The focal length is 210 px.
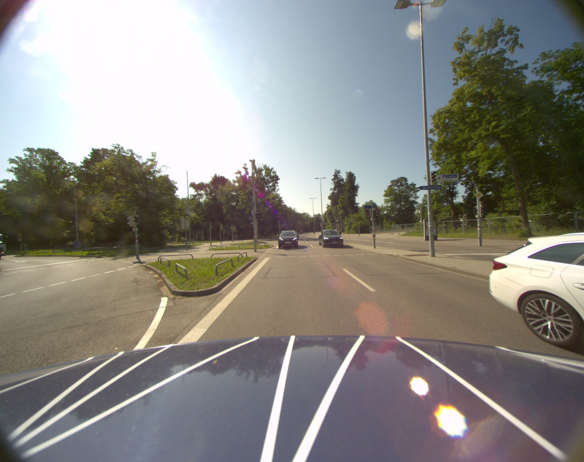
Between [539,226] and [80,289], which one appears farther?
[539,226]

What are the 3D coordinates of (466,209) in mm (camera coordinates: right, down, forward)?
(26678, -3699, 31475)

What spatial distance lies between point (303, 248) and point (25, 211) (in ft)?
199

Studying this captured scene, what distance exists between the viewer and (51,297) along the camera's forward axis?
6.24 metres

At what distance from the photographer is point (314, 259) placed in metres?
11.9

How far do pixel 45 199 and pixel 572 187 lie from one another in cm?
8141

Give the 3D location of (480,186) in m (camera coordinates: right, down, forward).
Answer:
(22.81, -5.71, 24.94)

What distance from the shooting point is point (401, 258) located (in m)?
10.6

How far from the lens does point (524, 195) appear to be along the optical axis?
21521 mm

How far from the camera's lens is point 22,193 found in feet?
157

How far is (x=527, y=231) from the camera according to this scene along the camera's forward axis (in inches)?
706

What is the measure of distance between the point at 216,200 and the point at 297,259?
60.3 meters

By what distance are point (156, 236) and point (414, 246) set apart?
3317 centimetres

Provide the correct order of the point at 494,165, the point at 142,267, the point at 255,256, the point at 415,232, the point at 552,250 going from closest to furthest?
the point at 552,250 → the point at 142,267 → the point at 255,256 → the point at 494,165 → the point at 415,232

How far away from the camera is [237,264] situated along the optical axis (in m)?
9.77

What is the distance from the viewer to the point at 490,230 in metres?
23.2

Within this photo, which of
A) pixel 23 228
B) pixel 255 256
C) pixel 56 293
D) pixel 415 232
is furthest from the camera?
pixel 23 228

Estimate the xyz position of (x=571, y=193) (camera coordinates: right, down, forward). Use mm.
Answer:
(23960, -3386, 17619)

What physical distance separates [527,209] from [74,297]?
33.9 metres

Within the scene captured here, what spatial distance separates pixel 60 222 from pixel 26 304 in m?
61.0

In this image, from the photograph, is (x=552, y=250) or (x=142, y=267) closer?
(x=552, y=250)

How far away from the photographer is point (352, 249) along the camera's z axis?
1732cm

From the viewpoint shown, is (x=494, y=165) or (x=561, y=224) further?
(x=494, y=165)
